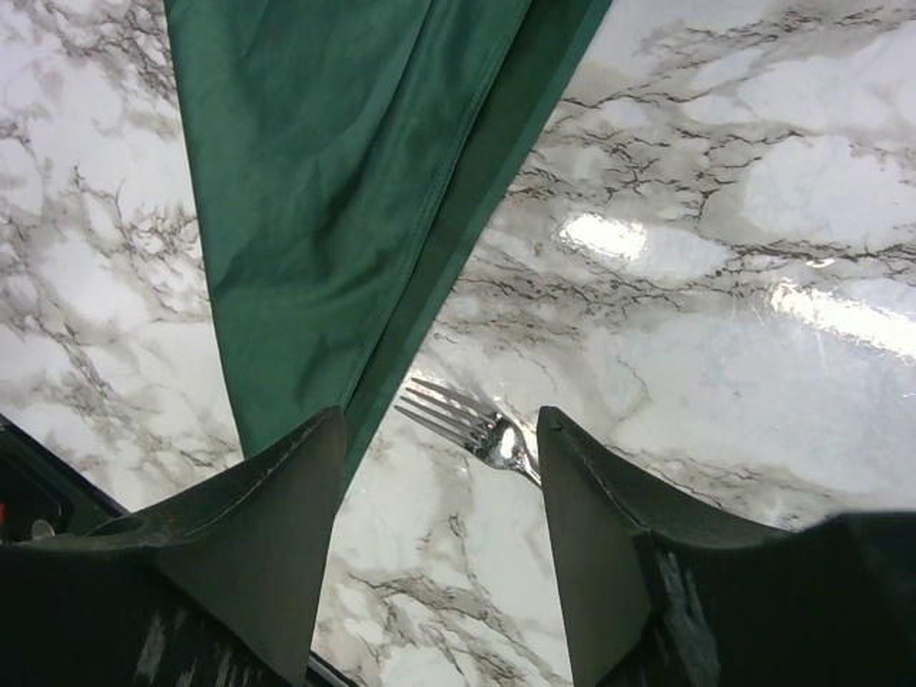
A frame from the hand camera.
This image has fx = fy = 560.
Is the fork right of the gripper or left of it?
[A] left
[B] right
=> [B] right
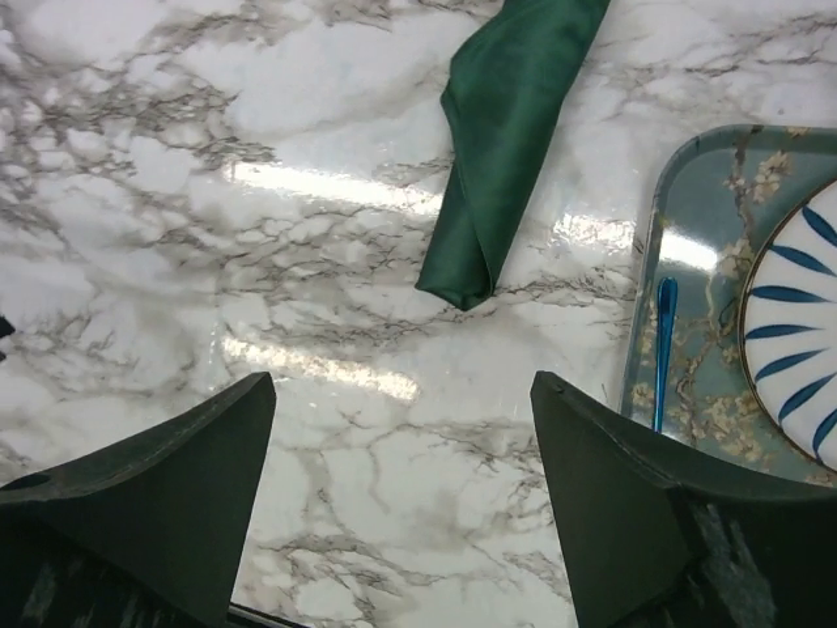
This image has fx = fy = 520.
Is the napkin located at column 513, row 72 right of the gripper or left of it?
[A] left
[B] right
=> [B] right
